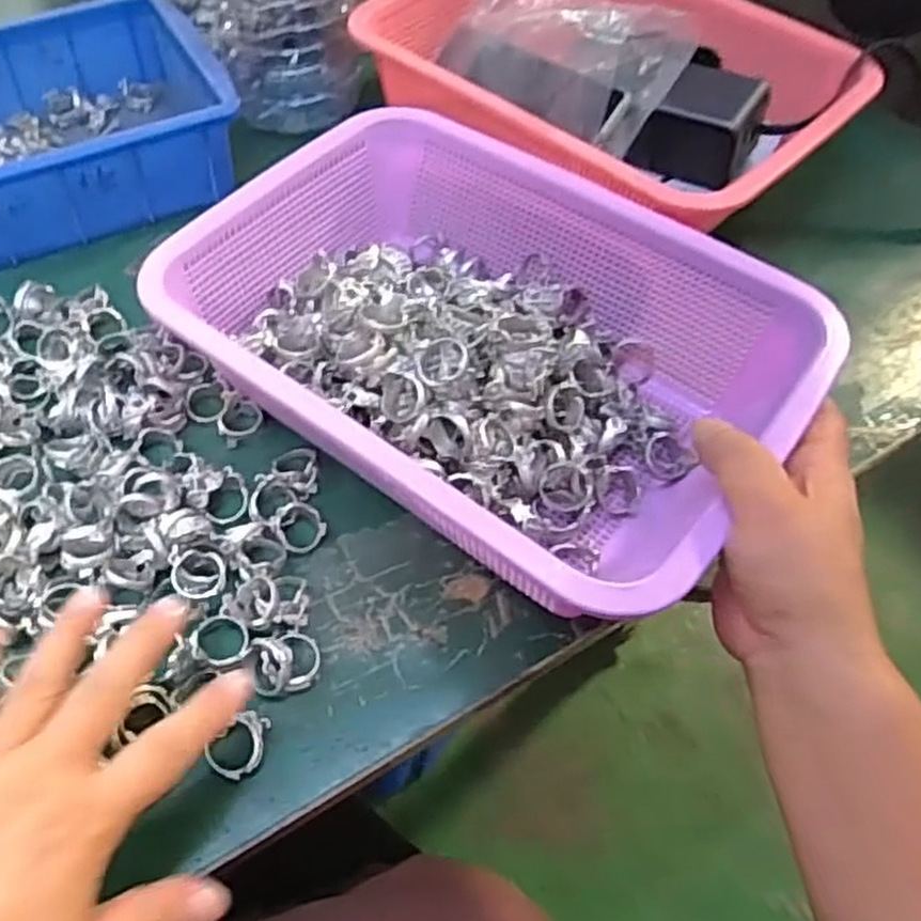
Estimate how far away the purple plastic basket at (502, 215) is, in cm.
41.9
